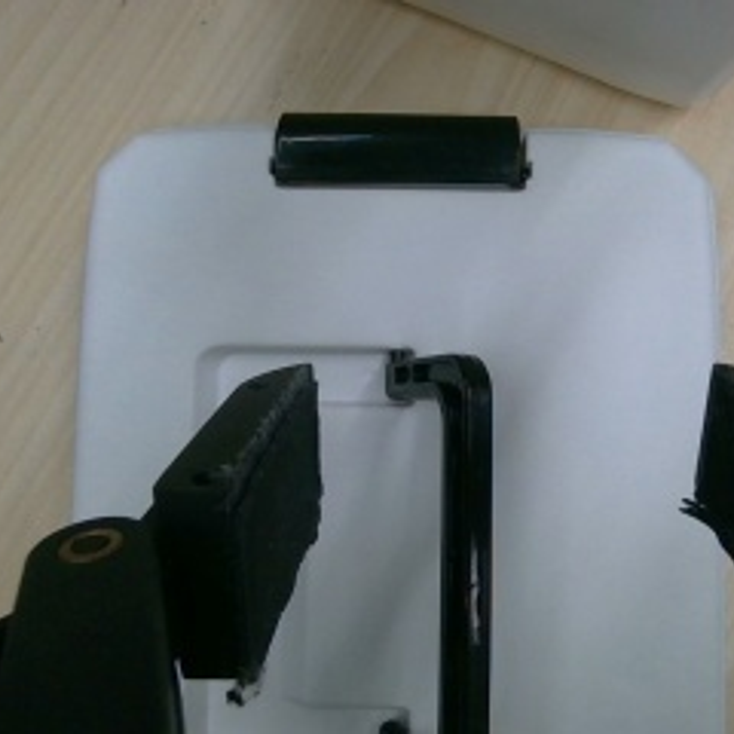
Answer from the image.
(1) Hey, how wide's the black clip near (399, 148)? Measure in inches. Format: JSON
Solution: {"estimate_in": 0.8}
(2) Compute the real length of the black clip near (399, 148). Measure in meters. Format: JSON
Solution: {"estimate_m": 0.069}
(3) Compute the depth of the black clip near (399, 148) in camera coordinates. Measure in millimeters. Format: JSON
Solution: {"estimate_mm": 181}
